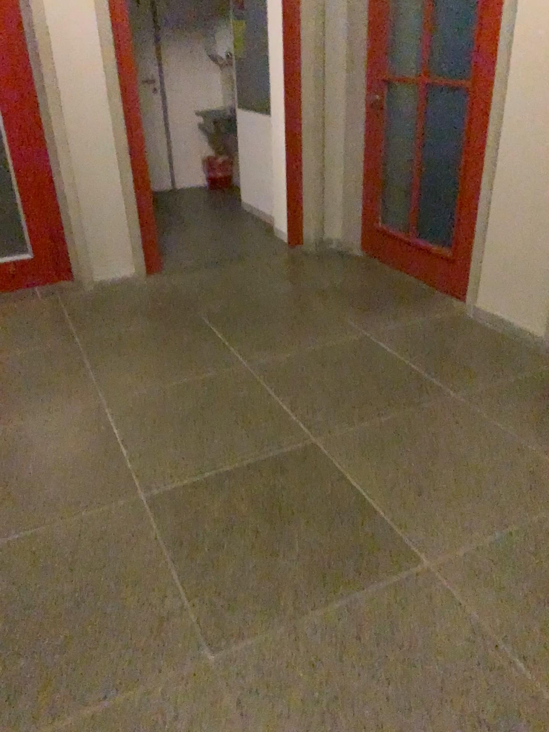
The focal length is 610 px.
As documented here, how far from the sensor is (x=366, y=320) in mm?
3232

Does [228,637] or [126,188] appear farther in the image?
[126,188]

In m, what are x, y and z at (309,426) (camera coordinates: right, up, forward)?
(0.14, -0.27, 2.41)

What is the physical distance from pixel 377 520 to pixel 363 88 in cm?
300

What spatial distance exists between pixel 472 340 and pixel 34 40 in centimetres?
274

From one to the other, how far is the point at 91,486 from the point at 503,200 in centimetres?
223

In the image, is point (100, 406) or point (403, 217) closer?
point (100, 406)

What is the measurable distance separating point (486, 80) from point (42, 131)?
238 cm

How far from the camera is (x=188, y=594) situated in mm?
1704

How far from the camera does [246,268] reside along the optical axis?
13.1ft

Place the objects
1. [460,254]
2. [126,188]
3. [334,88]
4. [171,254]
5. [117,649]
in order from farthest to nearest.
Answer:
[171,254]
[334,88]
[126,188]
[460,254]
[117,649]

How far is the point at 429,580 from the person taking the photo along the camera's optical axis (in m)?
1.72

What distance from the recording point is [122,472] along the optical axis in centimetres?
220

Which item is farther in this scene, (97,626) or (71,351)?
(71,351)

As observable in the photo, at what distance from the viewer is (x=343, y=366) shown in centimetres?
281

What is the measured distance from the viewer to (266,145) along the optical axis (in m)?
4.52

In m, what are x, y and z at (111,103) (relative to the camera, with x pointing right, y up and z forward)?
(-0.91, 1.44, 3.44)

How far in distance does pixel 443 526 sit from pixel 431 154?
2300mm

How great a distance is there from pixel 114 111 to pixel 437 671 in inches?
127

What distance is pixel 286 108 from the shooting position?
13.3 ft

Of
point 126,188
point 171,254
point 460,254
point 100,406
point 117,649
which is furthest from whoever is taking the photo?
point 171,254

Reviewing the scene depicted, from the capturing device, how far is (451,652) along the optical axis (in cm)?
152

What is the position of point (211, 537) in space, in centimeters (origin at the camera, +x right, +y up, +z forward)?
(-19, -56, 190)
